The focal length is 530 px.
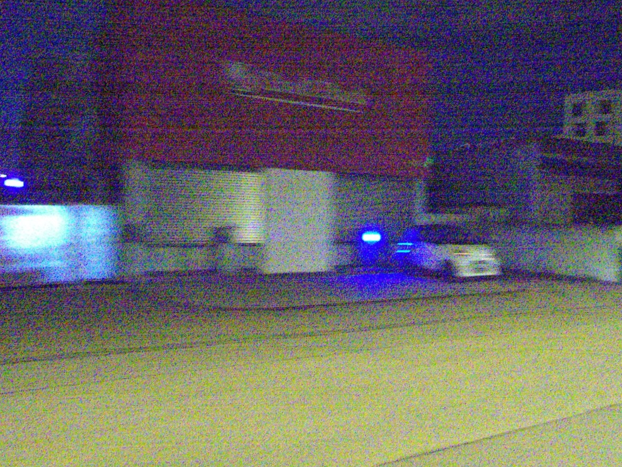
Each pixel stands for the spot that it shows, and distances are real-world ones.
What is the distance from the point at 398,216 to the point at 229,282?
24.6ft

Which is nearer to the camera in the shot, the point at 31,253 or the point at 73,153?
the point at 31,253

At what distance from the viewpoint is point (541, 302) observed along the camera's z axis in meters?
10.8

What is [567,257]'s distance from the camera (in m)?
17.2

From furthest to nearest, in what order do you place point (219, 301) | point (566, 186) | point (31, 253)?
point (566, 186) → point (31, 253) → point (219, 301)

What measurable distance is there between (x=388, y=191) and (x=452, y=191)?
8.00 meters

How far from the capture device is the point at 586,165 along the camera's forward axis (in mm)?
30990

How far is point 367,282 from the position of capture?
13434 millimetres

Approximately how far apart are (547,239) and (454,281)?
5.92m

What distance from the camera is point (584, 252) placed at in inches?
657

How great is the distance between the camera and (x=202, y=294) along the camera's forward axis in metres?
10.8

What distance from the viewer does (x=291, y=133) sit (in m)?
15.8

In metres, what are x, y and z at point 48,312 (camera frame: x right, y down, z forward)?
(-4.25, 1.23, 8.66)

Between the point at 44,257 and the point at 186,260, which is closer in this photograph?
the point at 44,257

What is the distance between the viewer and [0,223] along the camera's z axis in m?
12.4

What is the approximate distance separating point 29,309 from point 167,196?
5.83 m

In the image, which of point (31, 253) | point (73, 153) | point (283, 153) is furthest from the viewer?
point (73, 153)

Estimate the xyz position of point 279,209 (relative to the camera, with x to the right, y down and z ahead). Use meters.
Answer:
(-0.95, -0.70, 15.85)

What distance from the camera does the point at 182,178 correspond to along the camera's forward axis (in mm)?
14459

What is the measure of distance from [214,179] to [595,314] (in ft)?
32.4

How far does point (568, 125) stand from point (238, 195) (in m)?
73.9

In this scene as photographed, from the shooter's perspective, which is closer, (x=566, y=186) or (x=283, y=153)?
(x=283, y=153)

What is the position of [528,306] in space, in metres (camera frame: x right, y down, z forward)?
(4.17, 1.34, 10.17)
